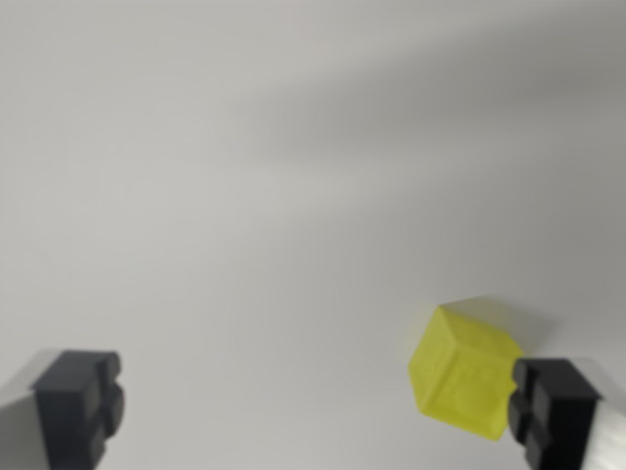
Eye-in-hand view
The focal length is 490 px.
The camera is 32.6cm above the table.
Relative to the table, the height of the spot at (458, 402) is 5.4cm.
